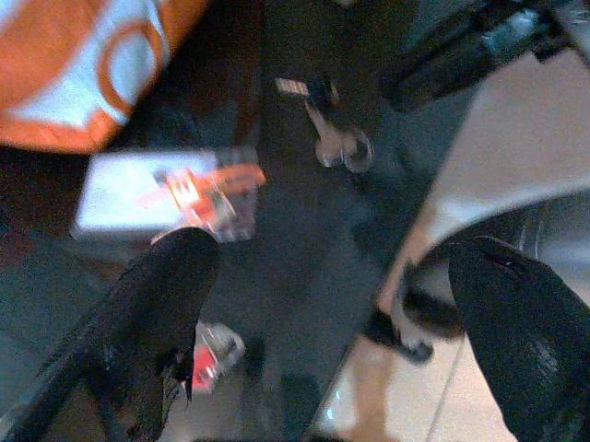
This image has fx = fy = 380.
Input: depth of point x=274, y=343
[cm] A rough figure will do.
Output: Approximately 21 cm.
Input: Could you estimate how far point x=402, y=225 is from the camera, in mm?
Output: 240 mm, roughly.
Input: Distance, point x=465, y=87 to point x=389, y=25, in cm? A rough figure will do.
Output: Just about 16 cm.
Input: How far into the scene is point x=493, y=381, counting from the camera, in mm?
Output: About 78 mm from the camera.
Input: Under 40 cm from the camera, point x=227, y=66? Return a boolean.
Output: true
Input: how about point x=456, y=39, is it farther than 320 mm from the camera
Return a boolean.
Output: false
